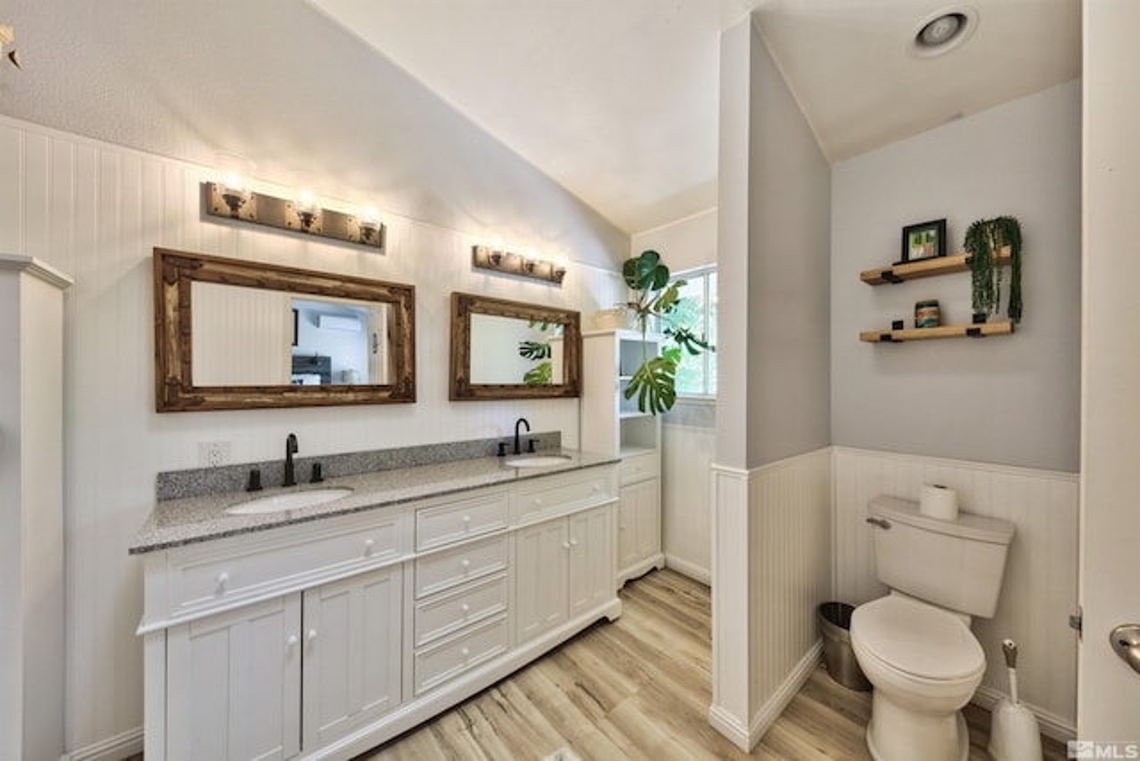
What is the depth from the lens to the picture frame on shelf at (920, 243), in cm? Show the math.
Edge pixels: (901, 240), (946, 240)
True size across the view ≈ 21.3 cm
Size in pixels = 946 - 901 = 45 px
Focal length ≈ 410 px
Distance from the camera = focal length * true size / size in pixels = 410 * 21.3 / 45 = 194.1 cm
